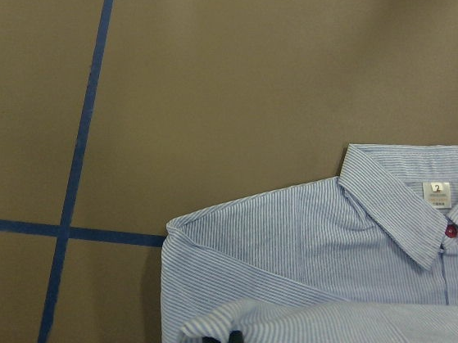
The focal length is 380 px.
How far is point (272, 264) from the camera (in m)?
0.334
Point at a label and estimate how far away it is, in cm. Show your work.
Position in the image: (437, 191)
Edge pixels: (437, 182), (437, 208)
Size in pixels = 208 - 182 = 26 px
True size ≈ 2.5 cm
Depth = focal length · true size / size in pixels = 380 · 2.5 / 26 = 36.5 cm
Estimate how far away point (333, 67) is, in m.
0.393
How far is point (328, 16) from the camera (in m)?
0.410
